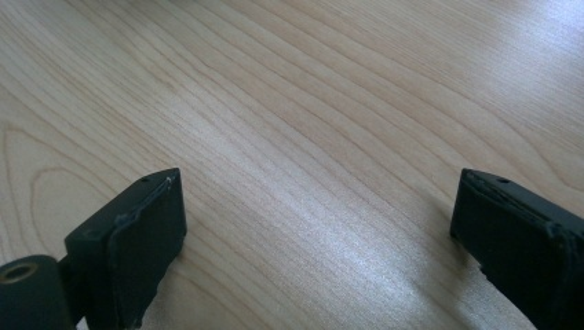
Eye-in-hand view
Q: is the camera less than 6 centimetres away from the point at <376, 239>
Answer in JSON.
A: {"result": false}
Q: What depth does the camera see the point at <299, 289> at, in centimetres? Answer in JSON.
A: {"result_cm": 9}
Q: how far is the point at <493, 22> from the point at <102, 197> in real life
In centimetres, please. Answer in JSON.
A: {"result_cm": 19}
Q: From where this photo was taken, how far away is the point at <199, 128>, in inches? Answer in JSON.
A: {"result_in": 5}
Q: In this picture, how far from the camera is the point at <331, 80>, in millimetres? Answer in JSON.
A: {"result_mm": 130}
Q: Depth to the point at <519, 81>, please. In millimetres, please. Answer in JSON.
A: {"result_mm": 129}
